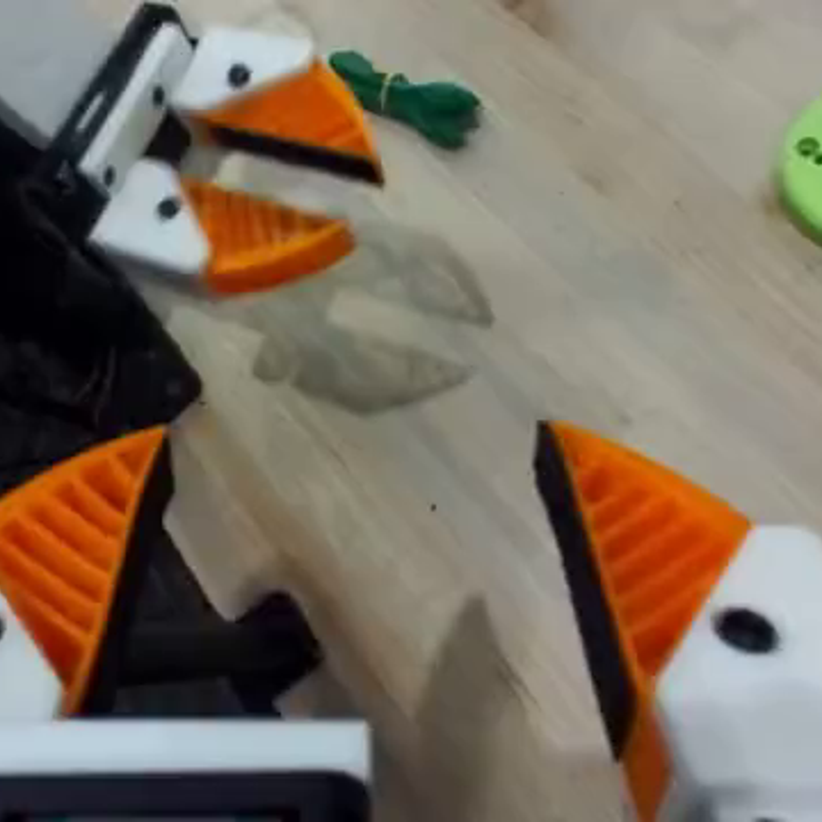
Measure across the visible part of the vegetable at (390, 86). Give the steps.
Real size ≈ 10.4 cm
Endpoints: (327, 55), (476, 130)
Size in pixels = √((476 - 327)² + (130 - 55)²) = 167 px
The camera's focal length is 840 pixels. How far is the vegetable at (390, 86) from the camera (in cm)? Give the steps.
Distance = focal length × real size / size in pixels = 840 × 10.4 / 167 = 52.3 cm
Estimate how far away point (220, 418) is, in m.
0.506
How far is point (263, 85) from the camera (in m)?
0.323
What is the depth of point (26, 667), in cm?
13.3
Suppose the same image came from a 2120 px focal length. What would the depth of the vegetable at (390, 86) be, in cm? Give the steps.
Distance = focal length × real size / size in pixels = 2120 × 10.4 / 167 = 132.0 cm
